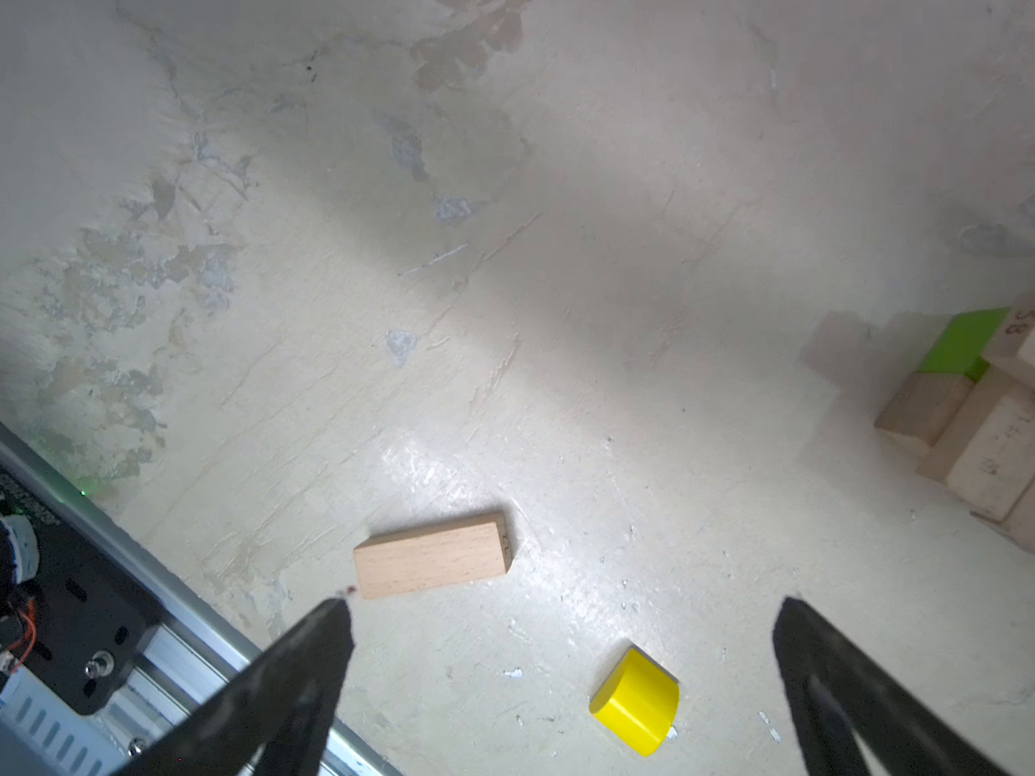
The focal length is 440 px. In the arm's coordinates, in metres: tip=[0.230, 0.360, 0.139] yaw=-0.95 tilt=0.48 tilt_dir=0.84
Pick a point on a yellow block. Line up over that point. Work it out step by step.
Yellow block: pixel (633, 704)
Spot straight below the gripper: (588, 491)
Error right in the image ≈ 0.021 m
Error up in the image ≈ -0.089 m
Image right, in the arm's axes = (cos(yaw), sin(yaw)) = (cos(-0.95), sin(-0.95)) = (0.582, -0.813)
Image up, in the arm's axes = (-sin(yaw), cos(yaw)) = (0.813, 0.582)
Move = error right * image right + error up * image up = 0.021 * (0.582, -0.813) + (-0.089) * (0.813, 0.582) = (-0.060, -0.069) m
New position = tip + move = (0.230, 0.360) + (-0.060, -0.069) = (0.170, 0.291) m
Length of the move = sqrt((-0.060)^2 + (-0.069)^2) = 0.091 m
Lined up already (within 0.02 m)? 0.091 >= 0.02, so no
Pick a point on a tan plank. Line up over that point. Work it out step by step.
Tan plank: pixel (461, 551)
Spot straight below the gripper: (588, 491)
Error right in the image ≈ -0.061 m
Error up in the image ≈ -0.025 m
Image right, in the arm's axes = (cos(yaw), sin(yaw)) = (cos(-0.95), sin(-0.95)) = (0.582, -0.813)
Image up, in the arm's axes = (-sin(yaw), cos(yaw)) = (0.813, 0.582)
Move = error right * image right + error up * image up = -0.061 * (0.582, -0.813) + (-0.025) * (0.813, 0.582) = (-0.056, 0.035) m
New position = tip + move = (0.230, 0.360) + (-0.056, 0.035) = (0.174, 0.395) m
Length of the move = sqrt((-0.056)^2 + 0.035^2) = 0.066 m
Lined up already (within 0.02 m)? 0.066 >= 0.02, so no
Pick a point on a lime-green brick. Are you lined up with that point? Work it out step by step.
Lime-green brick: pixel (953, 357)
Spot straight below the gripper: (588, 491)
Error right in the image ≈ 0.153 m
Error up in the image ≈ 0.060 m
Image right, in the arm's axes = (cos(yaw), sin(yaw)) = (cos(-0.95), sin(-0.95)) = (0.582, -0.813)
Image up, in the arm's axes = (-sin(yaw), cos(yaw)) = (0.813, 0.582)
Move = error right * image right + error up * image up = 0.153 * (0.582, -0.813) + 0.060 * (0.813, 0.582) = (0.138, -0.089) m
New position = tip + move = (0.230, 0.360) + (0.138, -0.089) = (0.368, 0.271) m
Length of the move = sqrt(0.138^2 + (-0.089)^2) = 0.164 m
Lined up (within 0.02 m)? 0.164 >= 0.02, so no
